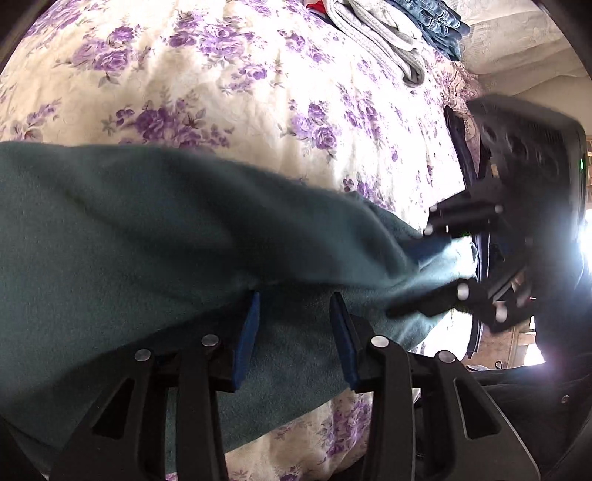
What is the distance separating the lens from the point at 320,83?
15.9 centimetres

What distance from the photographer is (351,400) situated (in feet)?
0.452

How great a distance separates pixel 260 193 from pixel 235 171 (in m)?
0.016

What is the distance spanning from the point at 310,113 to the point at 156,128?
0.108 metres

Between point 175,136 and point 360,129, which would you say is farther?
point 360,129

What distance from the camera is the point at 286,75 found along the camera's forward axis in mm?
137

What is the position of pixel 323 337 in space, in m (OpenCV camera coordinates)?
(0.016, 0.051, 0.115)

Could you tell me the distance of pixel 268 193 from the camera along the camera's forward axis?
10.5cm

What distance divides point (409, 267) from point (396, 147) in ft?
0.450

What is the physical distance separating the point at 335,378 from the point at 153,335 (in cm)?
10.0

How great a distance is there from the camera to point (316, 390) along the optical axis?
0.108 metres

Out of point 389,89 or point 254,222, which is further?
point 389,89

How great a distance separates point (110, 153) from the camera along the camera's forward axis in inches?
2.53

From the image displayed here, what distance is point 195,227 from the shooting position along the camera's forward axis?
0.083 m

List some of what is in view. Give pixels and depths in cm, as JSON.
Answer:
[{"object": "dark garment", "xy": [459, 147], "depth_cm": 47.2}, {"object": "floral bedspread", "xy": [229, 92], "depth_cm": 10.9}]

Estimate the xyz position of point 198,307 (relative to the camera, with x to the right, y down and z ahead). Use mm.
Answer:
(-39, 26, 84)

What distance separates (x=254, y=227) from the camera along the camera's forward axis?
0.098 m

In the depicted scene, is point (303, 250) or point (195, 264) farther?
point (303, 250)
